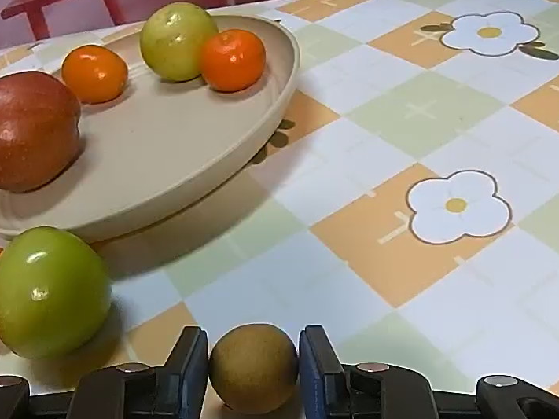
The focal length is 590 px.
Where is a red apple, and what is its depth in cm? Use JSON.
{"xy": [24, 119], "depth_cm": 28.1}
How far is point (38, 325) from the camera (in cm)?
19.0
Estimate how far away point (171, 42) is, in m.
0.33
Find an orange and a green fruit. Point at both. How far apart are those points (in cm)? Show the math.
Orange: pixel (233, 58), depth: about 30.9 cm
Green fruit: pixel (50, 285), depth: about 19.2 cm
Offset in the image plane: about 12.2 cm
Depth offset = 30.9 - 19.2 = 11.7 cm
Distance = sqrt(offset in the image plane^2 + depth offset^2) = sqrt(12.2^2 + 11.7^2) = 16.9 cm
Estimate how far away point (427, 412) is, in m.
0.08
